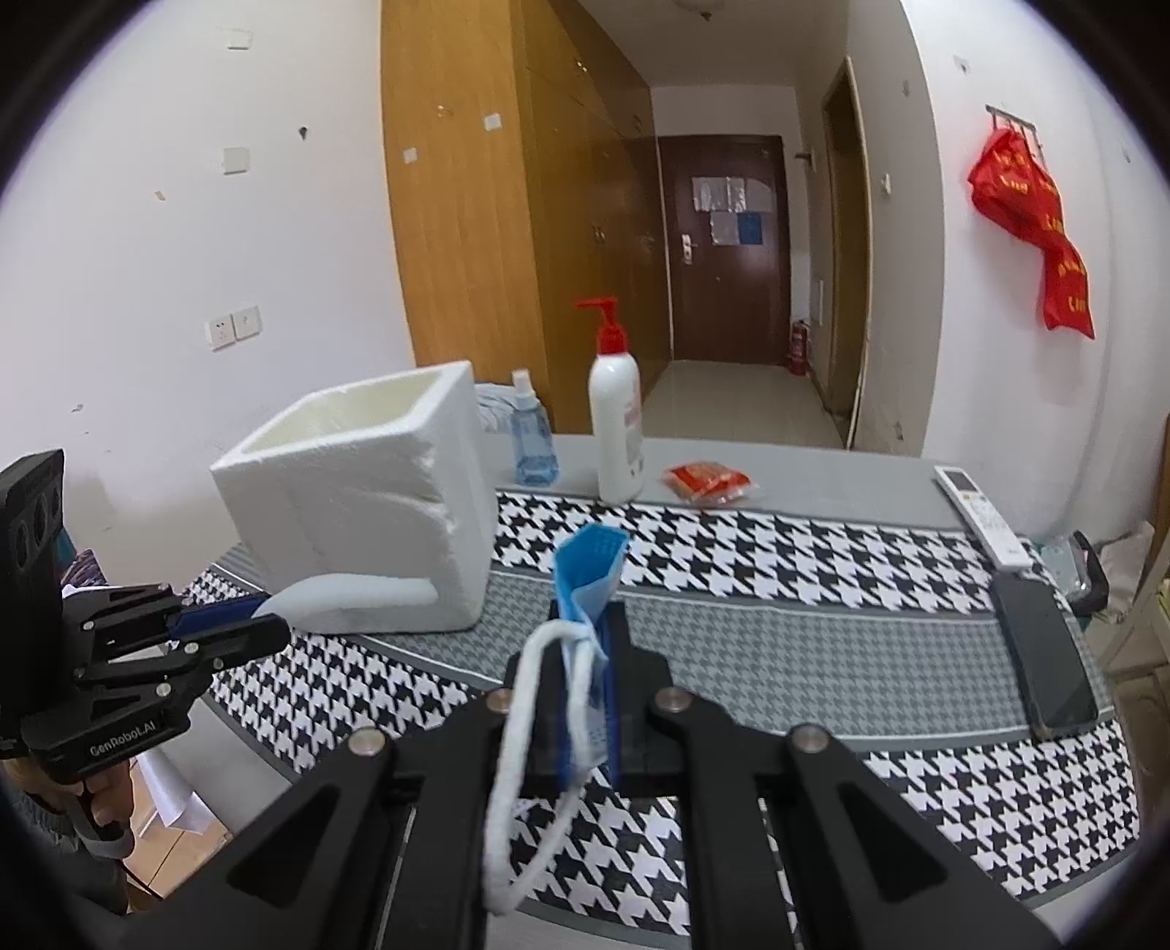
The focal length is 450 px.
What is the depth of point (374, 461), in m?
0.24
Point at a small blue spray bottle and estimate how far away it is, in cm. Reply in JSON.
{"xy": [534, 450], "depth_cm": 49.0}
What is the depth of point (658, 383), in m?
3.28
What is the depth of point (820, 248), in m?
2.47
